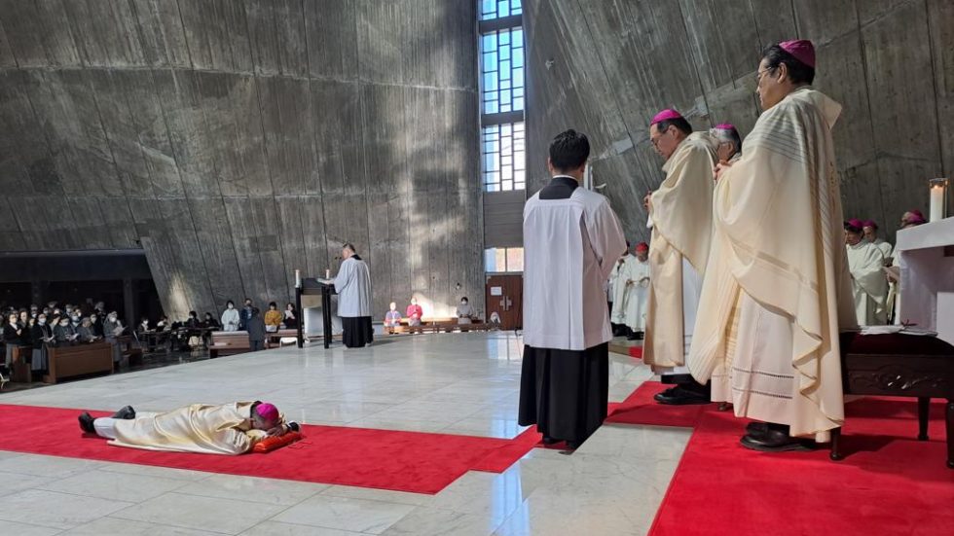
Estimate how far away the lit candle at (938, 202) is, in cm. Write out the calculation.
Edge pixels: (939, 177), (938, 220)
Actual span ≈ 24.3 cm
Span in pixels = √((939 − 938)² + (220 − 177)²) = 43 px
Focal length ≈ 630 px
Distance = focal length × actual span ÷ span in pixels = 630 × 24.3 ÷ 43 = 356.0 cm
